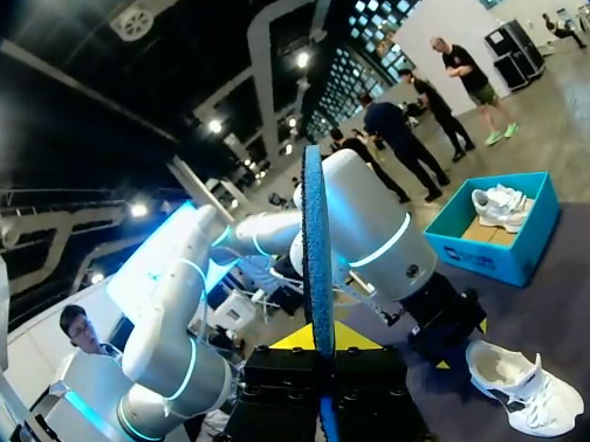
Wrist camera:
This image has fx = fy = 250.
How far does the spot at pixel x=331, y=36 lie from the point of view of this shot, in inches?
roughly 216.2 inches
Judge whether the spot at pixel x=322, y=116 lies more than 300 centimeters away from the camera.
yes
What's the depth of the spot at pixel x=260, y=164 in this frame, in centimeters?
roughly 677.8 centimeters
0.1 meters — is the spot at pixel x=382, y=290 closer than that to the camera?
no
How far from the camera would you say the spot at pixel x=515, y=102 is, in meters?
roughly 2.781 meters
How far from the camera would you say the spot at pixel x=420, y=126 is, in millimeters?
roughly 5946 millimeters
